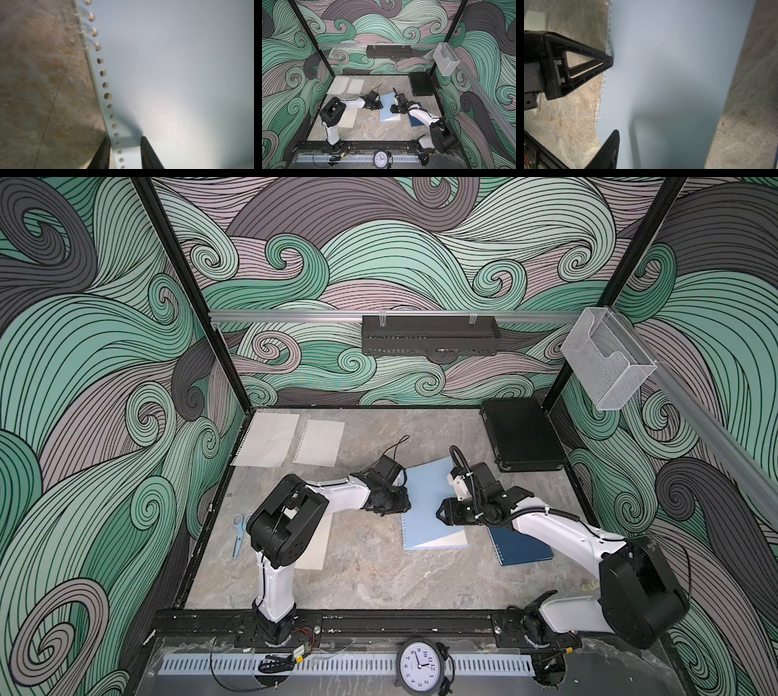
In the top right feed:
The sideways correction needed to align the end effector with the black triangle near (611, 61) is 5.3 centimeters left.
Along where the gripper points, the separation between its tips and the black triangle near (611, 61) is 10.3 centimeters.
